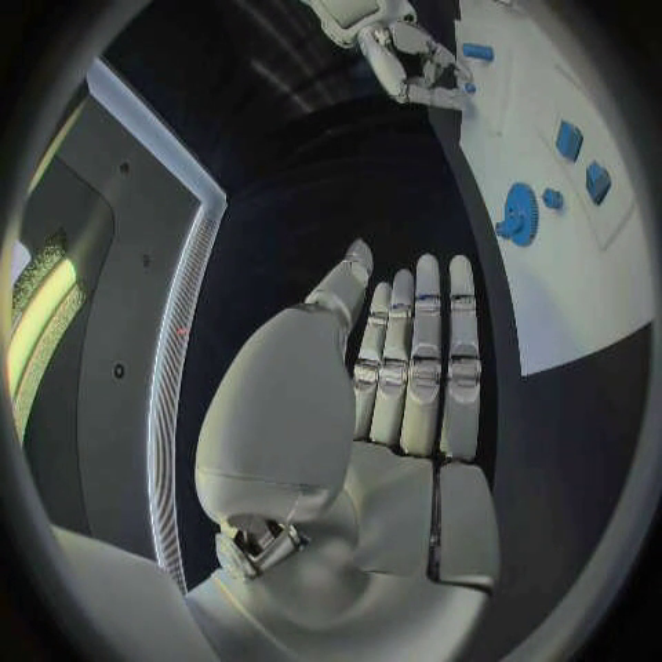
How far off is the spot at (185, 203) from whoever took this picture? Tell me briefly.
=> I'd estimate 1.104 m.
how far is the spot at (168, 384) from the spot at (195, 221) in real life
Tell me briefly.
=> Approximately 1.059 m.
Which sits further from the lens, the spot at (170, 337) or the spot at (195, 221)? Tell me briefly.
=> I think the spot at (195, 221).
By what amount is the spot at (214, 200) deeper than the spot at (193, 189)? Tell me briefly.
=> The spot at (214, 200) is 0.208 m farther back.
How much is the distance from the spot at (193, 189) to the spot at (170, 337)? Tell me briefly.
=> Roughly 1.033 m.
